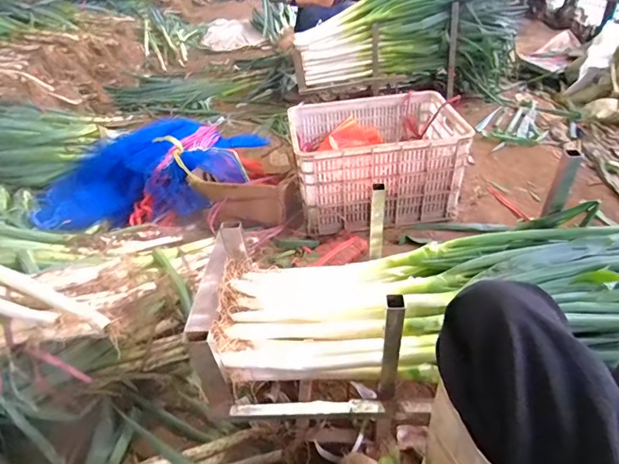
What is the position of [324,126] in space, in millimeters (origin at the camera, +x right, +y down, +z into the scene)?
(61, -416, 1598)

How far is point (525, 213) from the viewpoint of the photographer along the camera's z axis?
140.9cm

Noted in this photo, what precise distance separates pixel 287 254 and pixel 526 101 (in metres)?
1.68

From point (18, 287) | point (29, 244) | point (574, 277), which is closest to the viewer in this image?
point (574, 277)

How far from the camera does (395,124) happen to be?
1.60 meters

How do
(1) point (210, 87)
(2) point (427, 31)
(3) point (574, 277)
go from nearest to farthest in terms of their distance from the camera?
(3) point (574, 277), (2) point (427, 31), (1) point (210, 87)

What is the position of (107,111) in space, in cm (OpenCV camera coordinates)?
(-113.5, -68.0, 230.3)

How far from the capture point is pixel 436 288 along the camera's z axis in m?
0.80

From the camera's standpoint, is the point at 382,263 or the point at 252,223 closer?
the point at 382,263

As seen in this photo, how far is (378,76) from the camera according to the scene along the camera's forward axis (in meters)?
2.19

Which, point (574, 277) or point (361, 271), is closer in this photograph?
point (574, 277)

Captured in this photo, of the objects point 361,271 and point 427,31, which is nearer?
point 361,271

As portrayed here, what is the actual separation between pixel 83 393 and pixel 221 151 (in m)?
0.88

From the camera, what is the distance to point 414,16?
184.9cm

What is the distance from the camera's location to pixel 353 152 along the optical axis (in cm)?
123.5

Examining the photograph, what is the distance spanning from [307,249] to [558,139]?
125.9 cm

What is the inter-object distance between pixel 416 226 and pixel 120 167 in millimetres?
1038

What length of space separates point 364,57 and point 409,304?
1678 mm

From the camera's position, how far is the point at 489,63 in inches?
80.78

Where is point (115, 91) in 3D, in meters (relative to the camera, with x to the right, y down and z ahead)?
(-1.177, -0.857, 2.485)

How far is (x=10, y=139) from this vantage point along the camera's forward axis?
4.623 feet

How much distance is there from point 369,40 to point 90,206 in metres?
1.48

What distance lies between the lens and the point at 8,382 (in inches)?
30.50
